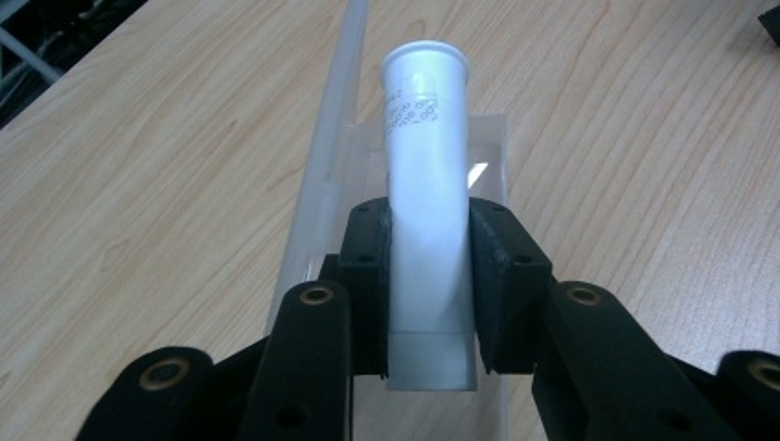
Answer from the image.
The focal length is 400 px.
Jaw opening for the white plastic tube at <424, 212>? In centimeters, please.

1.9 centimeters

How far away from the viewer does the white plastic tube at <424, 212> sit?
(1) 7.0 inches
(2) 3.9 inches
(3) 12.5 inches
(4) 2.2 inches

(2)

